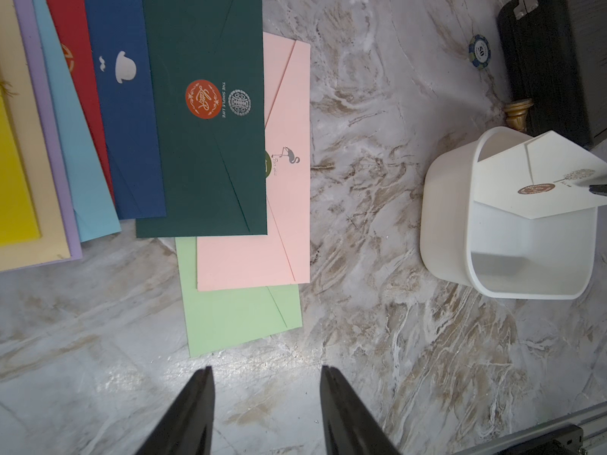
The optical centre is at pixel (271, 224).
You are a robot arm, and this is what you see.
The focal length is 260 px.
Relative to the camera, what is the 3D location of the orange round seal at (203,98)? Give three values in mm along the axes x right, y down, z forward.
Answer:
-56, -110, 220
